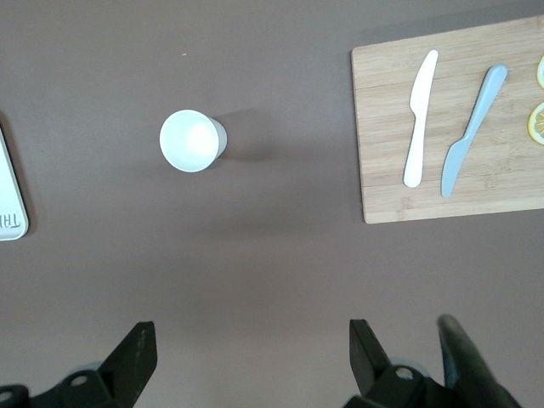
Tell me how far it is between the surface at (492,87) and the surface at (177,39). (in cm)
approx 41.7 cm
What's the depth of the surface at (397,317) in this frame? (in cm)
I'd estimate 51.3 cm.
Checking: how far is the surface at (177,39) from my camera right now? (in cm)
About 45.3 cm from the camera.
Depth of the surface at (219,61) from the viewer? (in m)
Maybe 0.453 m.
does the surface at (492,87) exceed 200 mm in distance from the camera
Yes.
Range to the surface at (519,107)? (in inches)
Depth: 16.1 in.
